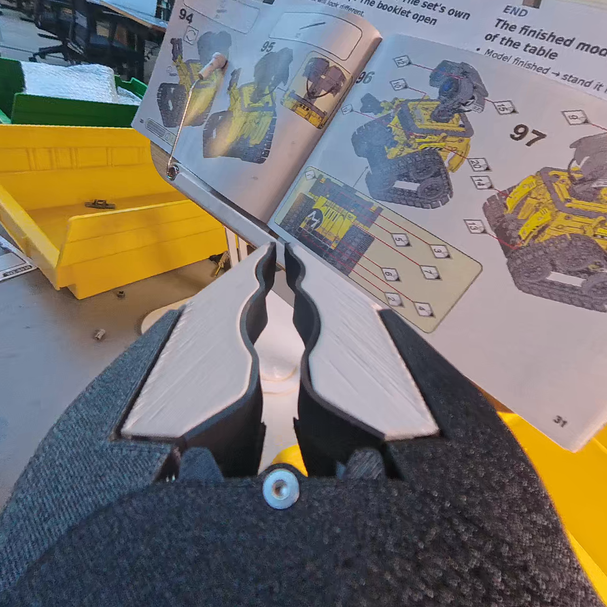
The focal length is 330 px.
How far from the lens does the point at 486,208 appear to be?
149 millimetres

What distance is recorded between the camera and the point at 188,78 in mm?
242

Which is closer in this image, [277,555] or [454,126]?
[277,555]

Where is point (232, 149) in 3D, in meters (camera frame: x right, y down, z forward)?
(-0.048, -0.102, 0.203)

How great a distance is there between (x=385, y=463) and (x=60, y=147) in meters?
0.504

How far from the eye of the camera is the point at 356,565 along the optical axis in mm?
47

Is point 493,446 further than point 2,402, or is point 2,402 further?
point 2,402

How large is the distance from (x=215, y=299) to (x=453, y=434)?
0.226 ft

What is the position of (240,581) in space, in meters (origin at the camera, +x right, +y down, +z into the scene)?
(-0.008, 0.036, 0.045)

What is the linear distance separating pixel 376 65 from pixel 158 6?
4.703m

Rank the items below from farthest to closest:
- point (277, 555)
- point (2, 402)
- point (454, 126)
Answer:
point (2, 402)
point (454, 126)
point (277, 555)

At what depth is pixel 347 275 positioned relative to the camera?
169 millimetres

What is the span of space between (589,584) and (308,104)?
0.687 ft

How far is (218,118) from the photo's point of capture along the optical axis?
0.216 m

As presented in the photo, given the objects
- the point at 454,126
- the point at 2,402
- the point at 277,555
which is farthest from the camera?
the point at 2,402

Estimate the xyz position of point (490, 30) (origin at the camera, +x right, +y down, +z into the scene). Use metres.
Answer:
(0.093, -0.137, 0.157)

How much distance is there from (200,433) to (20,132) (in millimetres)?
466

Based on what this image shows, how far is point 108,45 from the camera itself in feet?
8.146

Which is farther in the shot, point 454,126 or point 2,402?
point 2,402

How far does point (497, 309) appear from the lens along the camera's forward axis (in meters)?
0.147

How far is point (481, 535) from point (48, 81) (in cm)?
76.3

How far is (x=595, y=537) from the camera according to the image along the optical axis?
0.293 meters

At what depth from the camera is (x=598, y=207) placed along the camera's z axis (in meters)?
0.137
